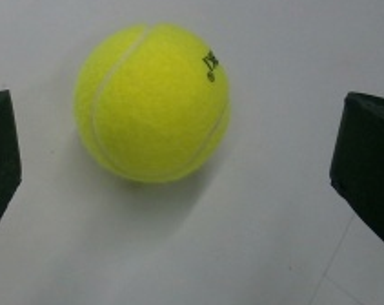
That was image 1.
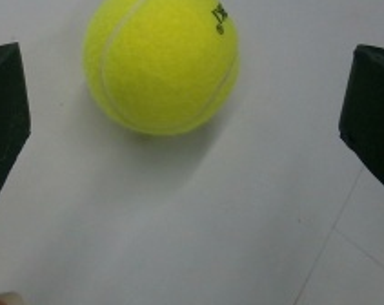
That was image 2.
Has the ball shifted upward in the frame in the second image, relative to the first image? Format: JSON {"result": "yes"}
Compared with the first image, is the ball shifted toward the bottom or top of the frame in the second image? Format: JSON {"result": "top"}
